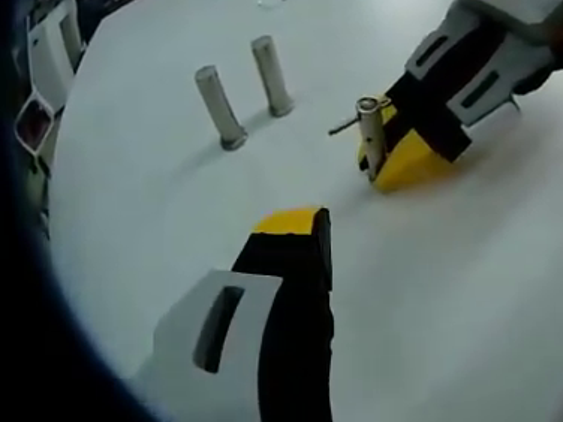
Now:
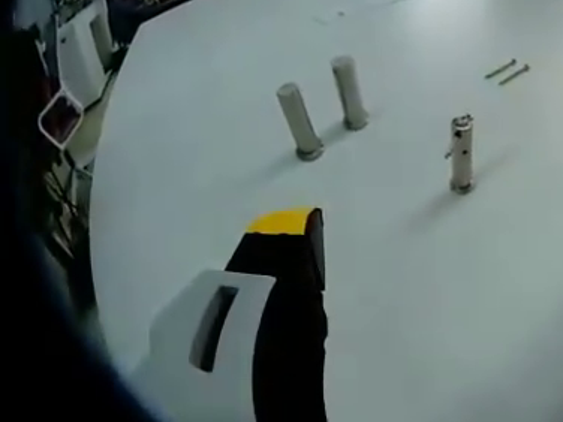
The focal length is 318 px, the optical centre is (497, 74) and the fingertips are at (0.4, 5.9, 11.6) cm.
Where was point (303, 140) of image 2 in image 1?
[224, 128]
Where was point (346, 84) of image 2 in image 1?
[267, 67]
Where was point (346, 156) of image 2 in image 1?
[267, 144]
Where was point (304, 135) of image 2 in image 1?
[225, 122]
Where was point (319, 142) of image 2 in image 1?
[242, 130]
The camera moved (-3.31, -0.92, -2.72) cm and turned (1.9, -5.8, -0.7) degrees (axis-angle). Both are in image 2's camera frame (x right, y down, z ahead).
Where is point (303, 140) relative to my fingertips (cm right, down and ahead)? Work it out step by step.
Same point in image 1: (224, 128)
Lens distortion: too large to triangulate
Depth: about 21.7 cm
Right of the camera: about -15.6 cm
Down from the camera: about 5.4 cm
Offset = (right, down, depth) - fingertips = (-15.6, 5.4, 21.7) - (0.4, 5.9, 11.6) = (-16.0, -0.5, 10.1) cm
Between the fingers? no
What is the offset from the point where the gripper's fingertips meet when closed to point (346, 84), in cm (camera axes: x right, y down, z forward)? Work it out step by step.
Same point in image 1: (267, 67)
Lens distortion: too large to triangulate
Depth: about 24.1 cm
Right of the camera: about -12.4 cm
Down from the camera: about 0.9 cm
Offset = (right, down, depth) - fingertips = (-12.4, 0.9, 24.1) - (0.4, 5.9, 11.6) = (-12.8, -5.0, 12.5) cm
Between the fingers? no
